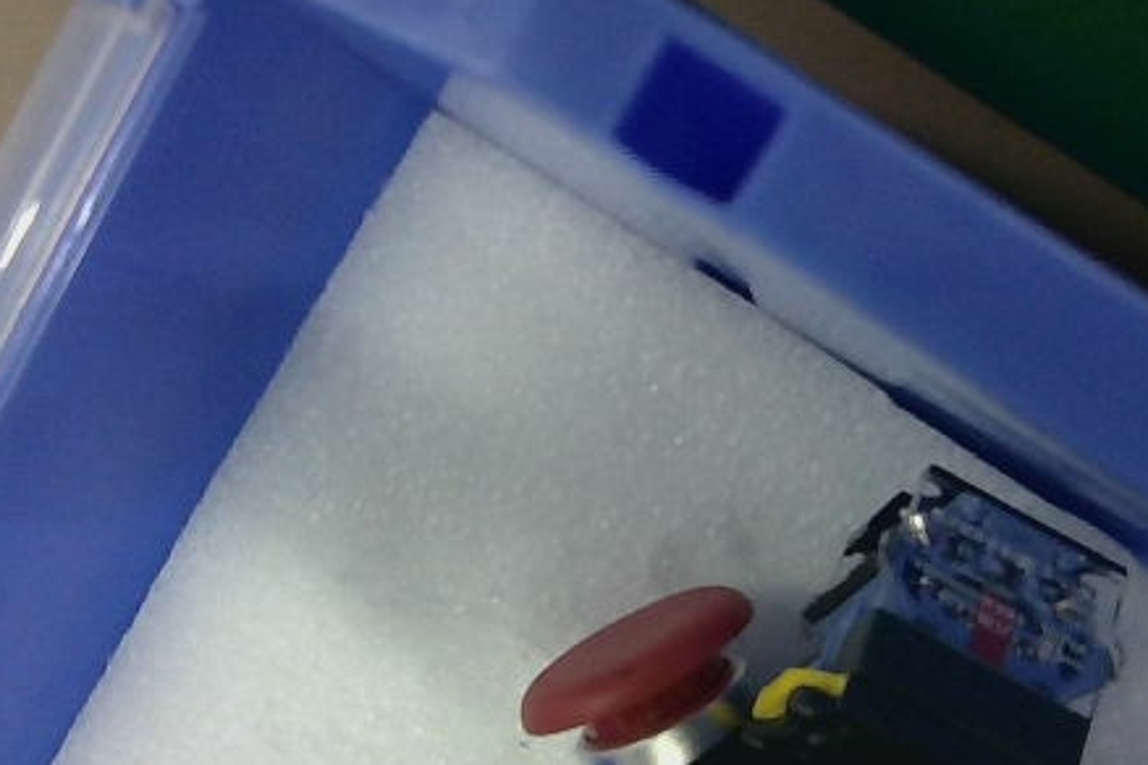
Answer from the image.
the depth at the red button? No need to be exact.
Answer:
About 7 inches.
